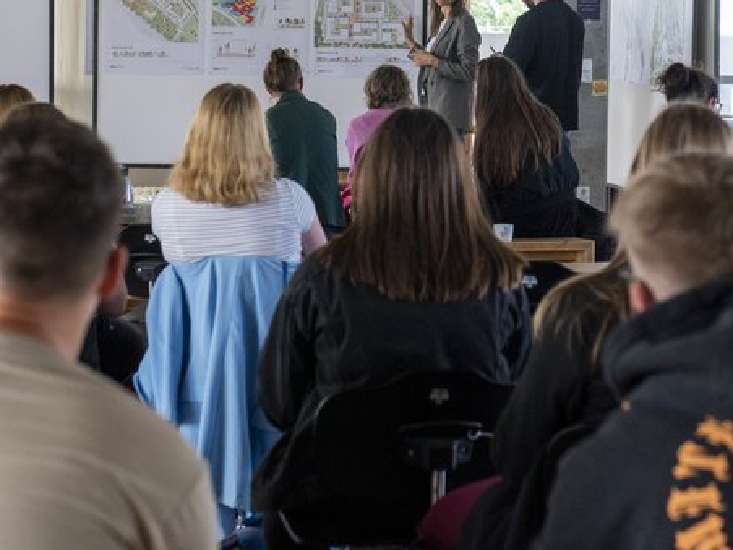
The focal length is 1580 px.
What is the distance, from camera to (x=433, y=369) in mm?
3031

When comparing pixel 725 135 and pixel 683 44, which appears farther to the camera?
pixel 683 44

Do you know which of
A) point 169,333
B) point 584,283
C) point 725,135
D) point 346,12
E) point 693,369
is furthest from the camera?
point 346,12

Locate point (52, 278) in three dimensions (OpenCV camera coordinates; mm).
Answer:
(-275, 3, 1390)

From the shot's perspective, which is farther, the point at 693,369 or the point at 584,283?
the point at 584,283

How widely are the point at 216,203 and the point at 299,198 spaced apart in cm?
24

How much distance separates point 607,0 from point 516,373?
6.63 metres

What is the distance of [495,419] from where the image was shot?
279cm

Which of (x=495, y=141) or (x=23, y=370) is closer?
(x=23, y=370)

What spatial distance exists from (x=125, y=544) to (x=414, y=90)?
7.11m

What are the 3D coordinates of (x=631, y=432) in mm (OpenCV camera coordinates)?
(291, 172, 1734)

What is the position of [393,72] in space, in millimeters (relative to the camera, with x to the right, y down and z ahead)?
(122, -924, 7200)

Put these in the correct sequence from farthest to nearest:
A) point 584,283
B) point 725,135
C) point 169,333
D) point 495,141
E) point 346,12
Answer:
point 346,12, point 495,141, point 169,333, point 725,135, point 584,283

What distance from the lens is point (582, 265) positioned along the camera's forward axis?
15.0ft

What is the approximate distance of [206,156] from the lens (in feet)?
14.1

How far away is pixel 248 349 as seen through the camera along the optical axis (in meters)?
4.18

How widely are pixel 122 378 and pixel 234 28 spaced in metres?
4.67

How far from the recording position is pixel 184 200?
428 cm

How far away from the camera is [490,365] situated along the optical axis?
3082 mm

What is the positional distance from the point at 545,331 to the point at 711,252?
21.3 inches

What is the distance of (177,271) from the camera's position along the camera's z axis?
4246 mm

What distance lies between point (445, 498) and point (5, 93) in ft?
10.2

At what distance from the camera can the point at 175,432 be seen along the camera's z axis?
1384mm
